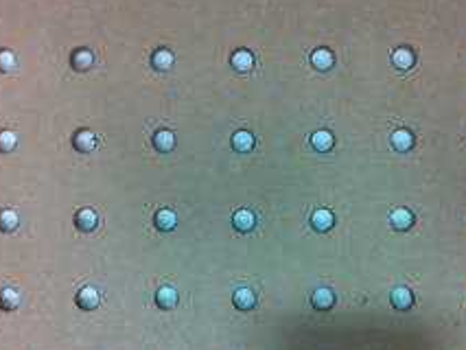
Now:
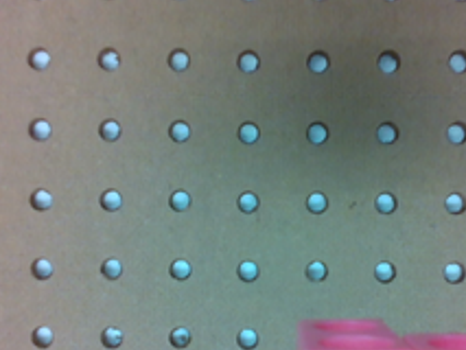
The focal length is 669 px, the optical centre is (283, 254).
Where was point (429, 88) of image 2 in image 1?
[450, 168]
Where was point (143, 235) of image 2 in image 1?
[124, 337]
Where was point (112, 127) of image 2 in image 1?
[88, 216]
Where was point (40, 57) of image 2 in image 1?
[5, 138]
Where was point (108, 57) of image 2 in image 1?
[83, 138]
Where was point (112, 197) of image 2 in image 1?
[89, 295]
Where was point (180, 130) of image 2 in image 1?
[166, 218]
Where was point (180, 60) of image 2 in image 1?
[165, 139]
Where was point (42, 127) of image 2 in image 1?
[8, 218]
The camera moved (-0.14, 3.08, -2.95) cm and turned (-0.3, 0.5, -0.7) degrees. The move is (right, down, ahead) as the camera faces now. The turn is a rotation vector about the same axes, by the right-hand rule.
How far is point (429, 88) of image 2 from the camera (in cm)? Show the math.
In image 1: (450, 168)
Lens distortion: small
Corrected for the turn = (450, 168) rotated by (0.3, -0.5, 0.7) degrees = (445, 167)
Parallax in y = 167 − 88 = 79 px
Pixels from centre = 167 − 254 = -87 px
Depth = (focal length × move down − pixels from centre × move ahead) / parallax = (669 × 3.08 − (-87) × (-2.95)) / 79 = (2060.52 − 256.65) / 79 = 1803.87 / 79 = 22.8 cm
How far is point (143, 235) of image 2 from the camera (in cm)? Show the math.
In image 1: (124, 337)
Lens distortion: small
Corrected for the turn = (124, 337) rotated by (0.3, -0.5, 0.7) degrees = (117, 332)
Parallax in y = 332 − 235 = 97 px
Pixels from centre = 332 − 254 = 78 px
Depth = (focal length × move down − pixels from centre × move ahead) / parallax = (669 × 3.08 − 78 × (-2.95)) / 97 = (2060.52 − (-230.1)) / 97 = 2290.62 / 97 = 23.6 cm
